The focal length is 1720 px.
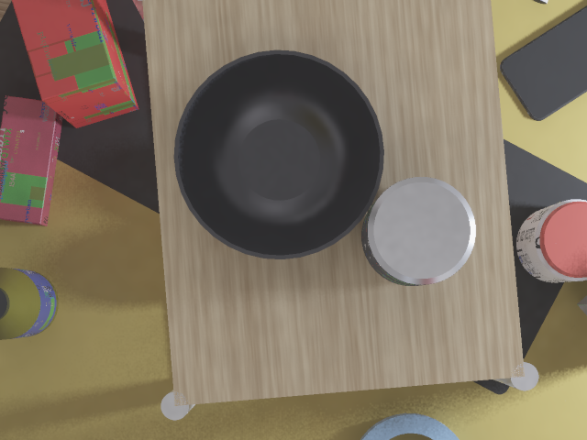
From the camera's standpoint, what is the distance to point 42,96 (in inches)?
54.74

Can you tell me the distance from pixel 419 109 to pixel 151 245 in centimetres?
41.4

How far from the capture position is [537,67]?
1.611 meters

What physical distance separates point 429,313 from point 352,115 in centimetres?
15.8

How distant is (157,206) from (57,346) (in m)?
0.161

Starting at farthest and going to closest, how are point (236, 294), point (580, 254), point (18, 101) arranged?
1. point (18, 101)
2. point (580, 254)
3. point (236, 294)

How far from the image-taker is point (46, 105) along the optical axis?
157.4 centimetres

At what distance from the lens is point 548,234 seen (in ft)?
4.798

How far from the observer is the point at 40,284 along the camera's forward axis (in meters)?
1.528

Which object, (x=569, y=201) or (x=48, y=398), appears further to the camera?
(x=48, y=398)

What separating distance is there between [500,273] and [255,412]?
1.323ft

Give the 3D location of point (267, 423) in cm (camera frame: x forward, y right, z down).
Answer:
(160.3, -2.4, 19.1)

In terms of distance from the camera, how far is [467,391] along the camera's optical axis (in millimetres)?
1605

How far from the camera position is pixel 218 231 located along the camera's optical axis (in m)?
1.235

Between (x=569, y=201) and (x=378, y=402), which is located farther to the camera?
(x=378, y=402)

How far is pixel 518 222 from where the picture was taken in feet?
5.290

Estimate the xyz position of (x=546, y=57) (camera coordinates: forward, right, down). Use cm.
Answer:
(161.2, 23.7, -15.3)

